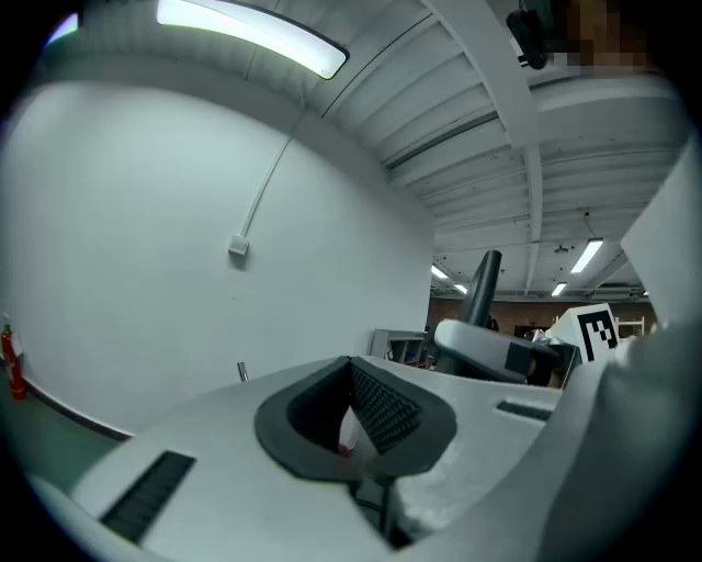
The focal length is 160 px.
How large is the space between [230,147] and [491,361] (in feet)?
4.320

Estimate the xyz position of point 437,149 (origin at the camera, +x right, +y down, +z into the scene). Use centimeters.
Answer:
(76.4, -114.9, 115.3)

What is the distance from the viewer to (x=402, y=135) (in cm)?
115.4

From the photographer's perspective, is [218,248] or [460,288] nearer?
[218,248]

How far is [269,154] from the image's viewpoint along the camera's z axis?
2.775 feet

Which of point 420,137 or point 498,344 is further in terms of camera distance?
point 420,137

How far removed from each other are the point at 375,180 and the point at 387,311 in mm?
1235

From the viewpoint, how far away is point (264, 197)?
33.38 inches

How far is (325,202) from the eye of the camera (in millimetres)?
1100

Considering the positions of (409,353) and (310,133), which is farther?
(409,353)

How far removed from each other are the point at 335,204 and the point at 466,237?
8.286ft

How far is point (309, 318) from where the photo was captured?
1009mm

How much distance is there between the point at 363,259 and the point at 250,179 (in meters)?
0.953

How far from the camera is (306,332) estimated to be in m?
0.992

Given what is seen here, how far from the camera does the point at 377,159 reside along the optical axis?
1472 mm

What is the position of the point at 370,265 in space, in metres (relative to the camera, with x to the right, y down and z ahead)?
(0.157, -0.115, 1.343)

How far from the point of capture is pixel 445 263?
382.4 centimetres
